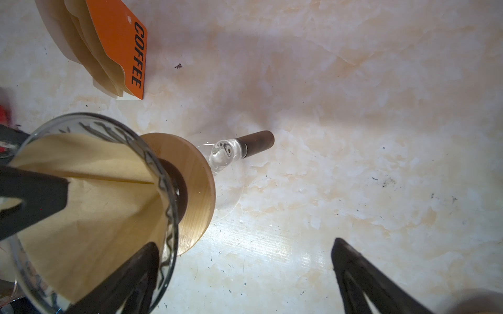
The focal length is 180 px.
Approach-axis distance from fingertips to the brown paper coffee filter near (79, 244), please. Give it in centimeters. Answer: 1.4 cm.
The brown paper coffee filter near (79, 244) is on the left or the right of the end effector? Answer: Left.
